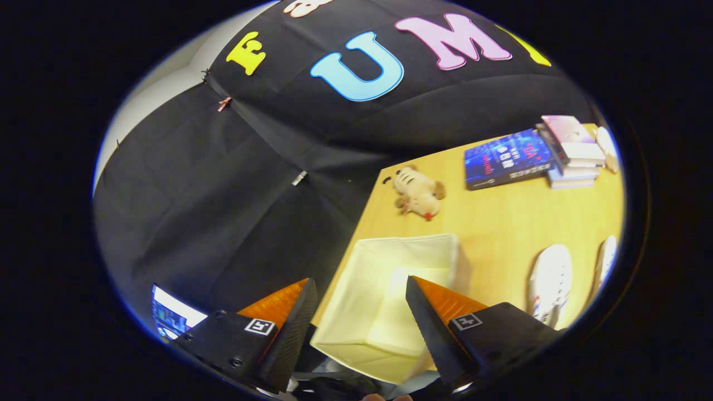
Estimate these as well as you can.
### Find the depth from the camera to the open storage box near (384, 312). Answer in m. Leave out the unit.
0.353

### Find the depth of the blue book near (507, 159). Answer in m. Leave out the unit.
0.354

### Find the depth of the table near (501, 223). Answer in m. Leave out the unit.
0.326

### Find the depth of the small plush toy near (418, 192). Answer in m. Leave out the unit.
0.501

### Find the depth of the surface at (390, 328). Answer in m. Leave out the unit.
0.312

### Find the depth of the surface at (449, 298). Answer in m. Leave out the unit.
0.096

